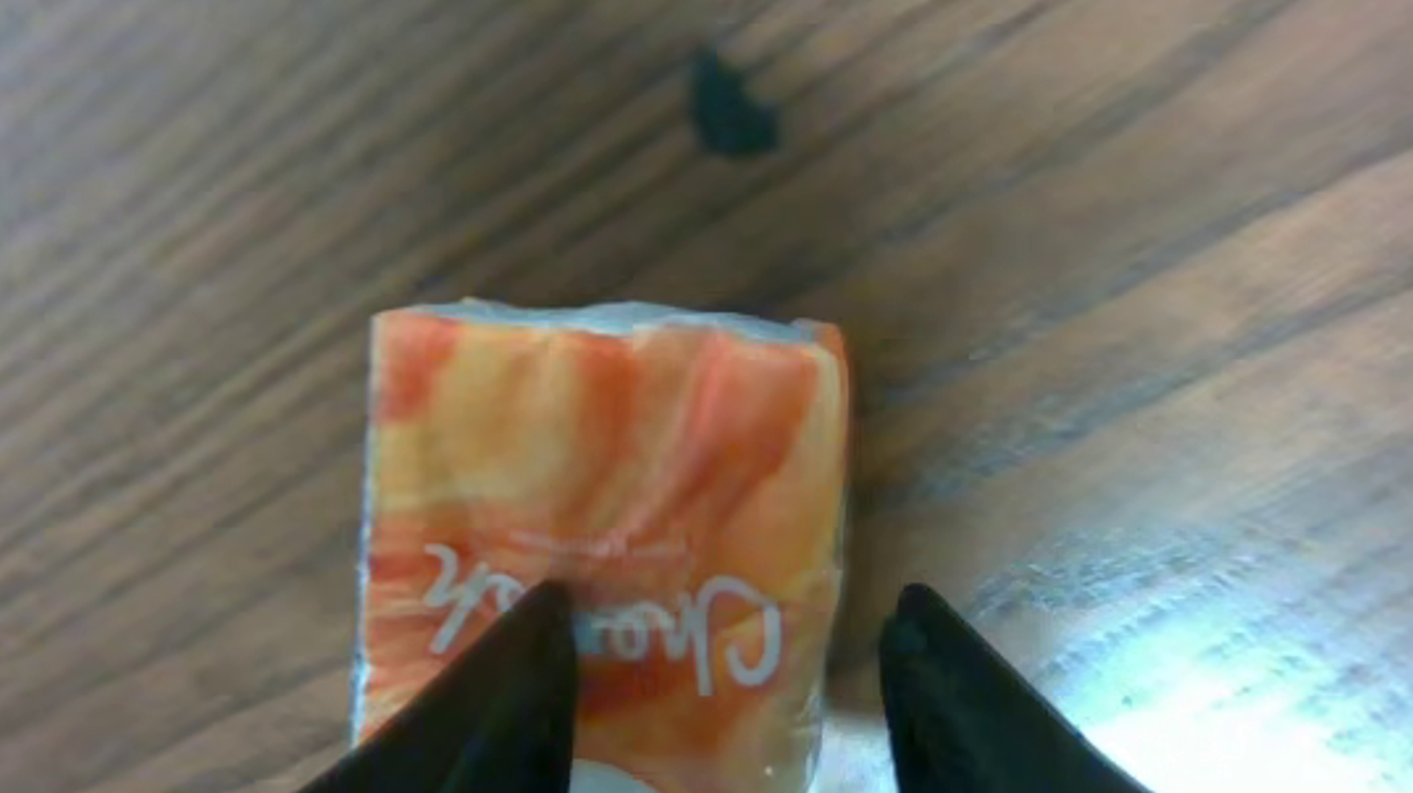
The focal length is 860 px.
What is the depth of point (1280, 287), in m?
0.10
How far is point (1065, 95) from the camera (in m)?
0.10
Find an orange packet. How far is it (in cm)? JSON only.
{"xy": [608, 445], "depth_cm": 8.8}
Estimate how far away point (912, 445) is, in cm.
10.9
